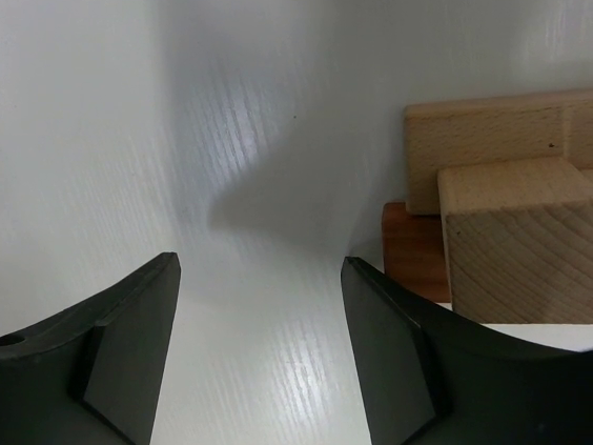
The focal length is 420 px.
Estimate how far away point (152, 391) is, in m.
0.12
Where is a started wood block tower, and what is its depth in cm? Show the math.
Pixel: (501, 165)
Edges: (498, 98), (498, 322)
Size in pixels = 322 - 98 = 224 px
Actual size ≈ 5.7 cm
Distance from the camera = focal length × actual size / size in pixels = 420 × 5.7 / 224 = 10.7 cm
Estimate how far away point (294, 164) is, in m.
0.14
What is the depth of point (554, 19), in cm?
10.4
